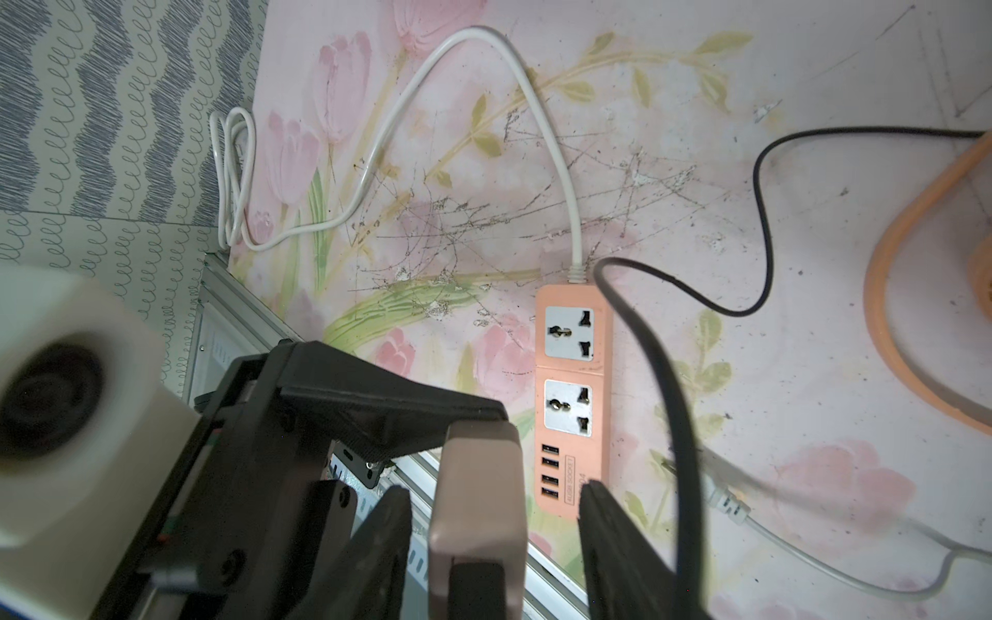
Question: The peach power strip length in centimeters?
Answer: The overall length of the peach power strip works out to 15.7 cm.

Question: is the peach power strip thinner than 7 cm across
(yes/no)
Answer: yes

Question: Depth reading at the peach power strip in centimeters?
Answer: The peach power strip lies at roughly 23.9 cm from the camera.

